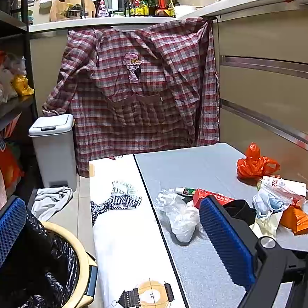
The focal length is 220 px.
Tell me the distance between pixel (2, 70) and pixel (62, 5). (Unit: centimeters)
I get 73.6 centimeters.
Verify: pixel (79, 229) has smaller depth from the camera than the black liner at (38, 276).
no
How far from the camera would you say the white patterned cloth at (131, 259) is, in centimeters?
33.4 centimeters, roughly.
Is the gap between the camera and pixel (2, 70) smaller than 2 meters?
yes
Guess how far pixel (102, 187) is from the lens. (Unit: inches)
Roughly 20.2 inches.
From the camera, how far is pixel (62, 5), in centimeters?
Roughly 114.2 centimeters.
